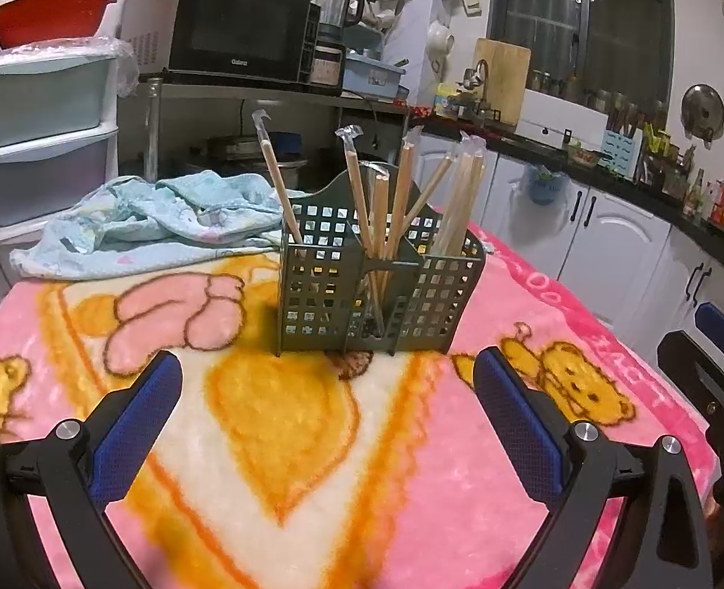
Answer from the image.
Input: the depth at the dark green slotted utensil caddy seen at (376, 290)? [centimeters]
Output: ~30.8 centimeters
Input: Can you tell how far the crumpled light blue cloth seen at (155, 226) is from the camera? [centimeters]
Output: ~40.7 centimeters
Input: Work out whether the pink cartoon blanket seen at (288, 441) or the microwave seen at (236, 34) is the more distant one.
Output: the microwave
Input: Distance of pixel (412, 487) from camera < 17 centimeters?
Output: no
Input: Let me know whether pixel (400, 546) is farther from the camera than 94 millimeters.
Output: yes
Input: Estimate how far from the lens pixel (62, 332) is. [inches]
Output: ~9.8 inches
